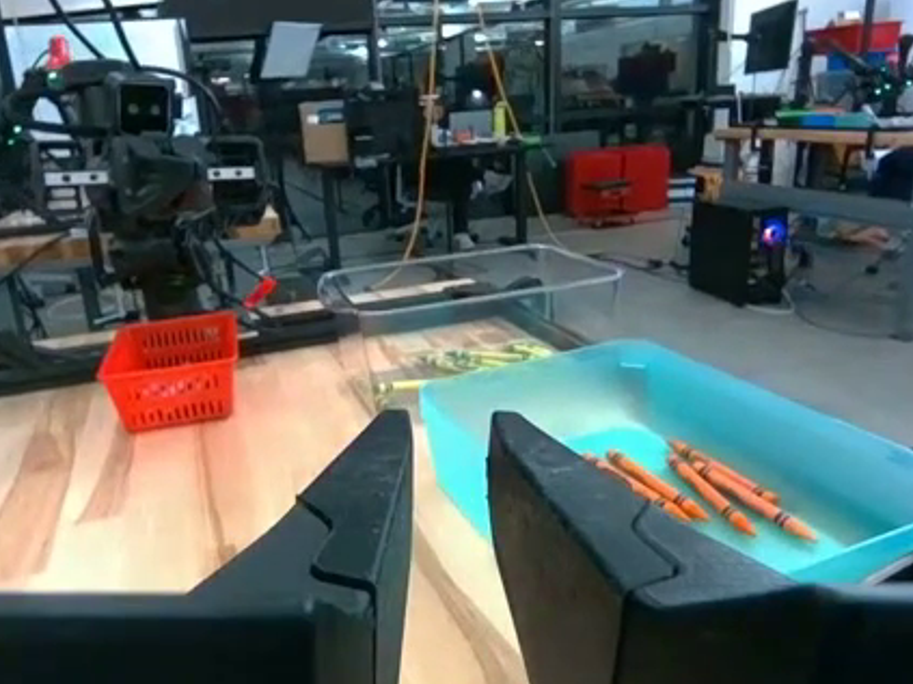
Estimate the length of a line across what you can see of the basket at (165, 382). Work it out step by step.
Actual span ≈ 10.3 cm
Edge pixels: (105, 383), (233, 362)
Span in pixels = √((233 − 105)² + (383 − 362)²) = 130 px
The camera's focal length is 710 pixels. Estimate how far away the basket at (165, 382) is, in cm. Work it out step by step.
Depth = focal length × actual span ÷ span in pixels = 710 × 10.3 ÷ 130 = 56.3 cm
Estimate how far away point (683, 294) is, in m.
3.649
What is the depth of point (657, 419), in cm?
52.2
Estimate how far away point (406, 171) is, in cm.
450.2
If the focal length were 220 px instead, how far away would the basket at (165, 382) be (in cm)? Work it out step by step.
Depth = focal length × actual span ÷ span in pixels = 220 × 10.3 ÷ 130 = 17.4 cm
